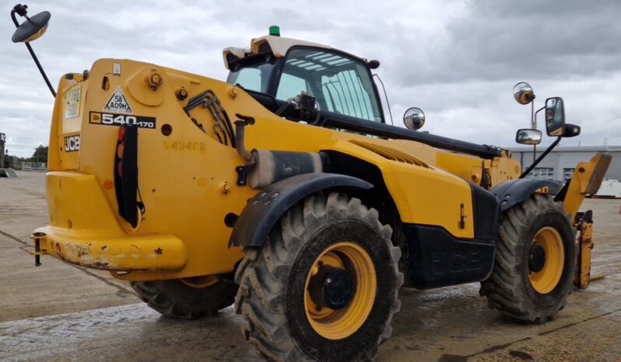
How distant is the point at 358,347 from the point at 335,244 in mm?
682

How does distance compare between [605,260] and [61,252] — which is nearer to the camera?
[61,252]

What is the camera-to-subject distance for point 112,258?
2.97m

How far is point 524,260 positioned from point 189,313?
295 cm

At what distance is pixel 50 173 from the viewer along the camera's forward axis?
133 inches

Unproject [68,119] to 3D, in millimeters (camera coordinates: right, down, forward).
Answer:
(-1537, -392, 3371)

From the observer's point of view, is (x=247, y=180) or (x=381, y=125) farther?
(x=381, y=125)

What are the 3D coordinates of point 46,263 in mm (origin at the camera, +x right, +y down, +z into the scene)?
(-3619, 1135, 7285)

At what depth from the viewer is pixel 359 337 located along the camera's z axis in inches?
132

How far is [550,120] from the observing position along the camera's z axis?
5.19 metres

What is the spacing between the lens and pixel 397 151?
433 cm

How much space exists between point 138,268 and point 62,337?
1.63 metres

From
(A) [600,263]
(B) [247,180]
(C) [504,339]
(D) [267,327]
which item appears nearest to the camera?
(D) [267,327]

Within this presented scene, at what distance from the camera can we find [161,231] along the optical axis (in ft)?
10.6

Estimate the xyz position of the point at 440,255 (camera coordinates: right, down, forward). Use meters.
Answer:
(0.97, 0.56, 3.98)

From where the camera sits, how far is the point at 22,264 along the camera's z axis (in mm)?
7223

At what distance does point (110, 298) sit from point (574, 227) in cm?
505

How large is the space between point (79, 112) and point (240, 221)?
45.5 inches

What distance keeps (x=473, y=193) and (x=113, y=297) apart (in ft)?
12.3

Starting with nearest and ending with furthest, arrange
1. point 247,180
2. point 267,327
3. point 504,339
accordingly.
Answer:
point 267,327 < point 247,180 < point 504,339

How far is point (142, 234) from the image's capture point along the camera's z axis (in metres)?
3.16

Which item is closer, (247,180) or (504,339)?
(247,180)

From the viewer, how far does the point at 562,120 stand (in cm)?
508
